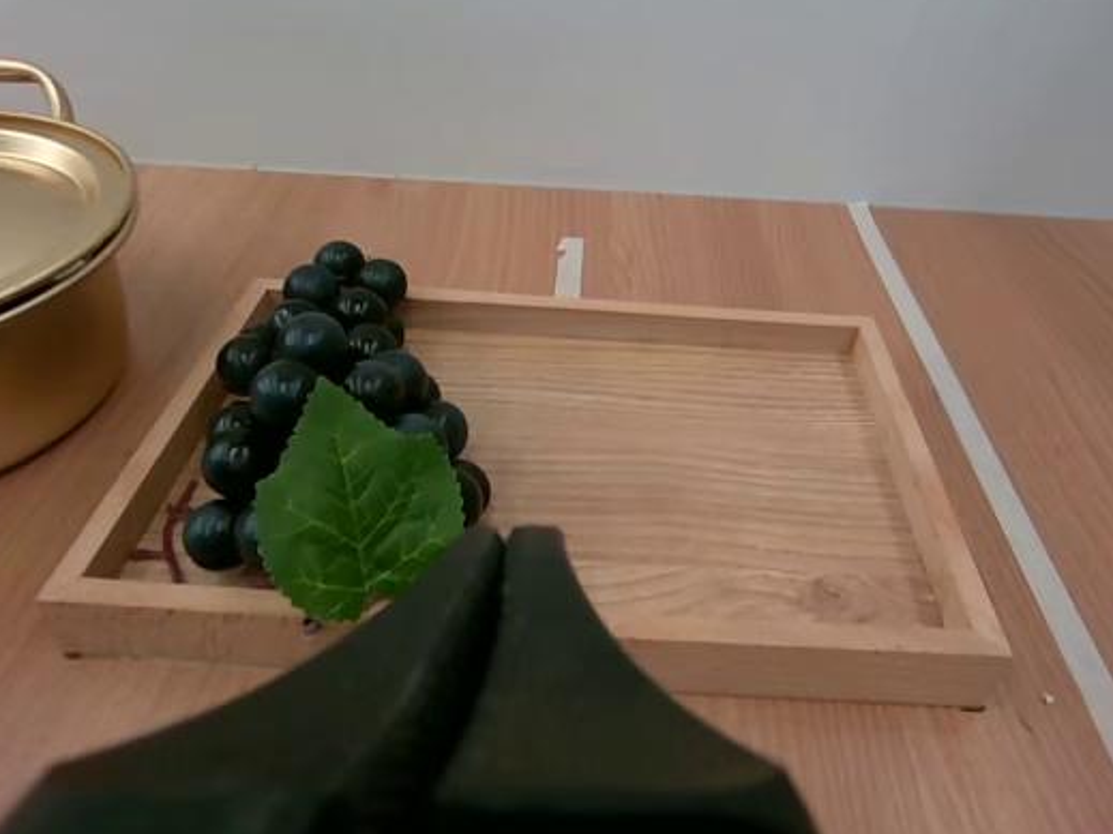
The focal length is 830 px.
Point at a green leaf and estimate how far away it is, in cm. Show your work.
Pixel: (359, 509)
Endpoints: (302, 608), (402, 436)
Apparent size = sqrt((402 - 302)^2 + (608 - 436)^2) = 199 px
Actual size: about 5.0 cm
Distance = focal length * actual size / apparent size = 830 * 5.0 / 199 = 20.9 cm
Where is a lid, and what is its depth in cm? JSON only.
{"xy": [22, 194], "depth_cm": 29.9}
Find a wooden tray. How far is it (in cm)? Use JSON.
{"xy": [732, 466], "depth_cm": 29.7}
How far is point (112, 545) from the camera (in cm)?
24.1
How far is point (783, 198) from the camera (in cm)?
48.8
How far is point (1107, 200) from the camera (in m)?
0.48
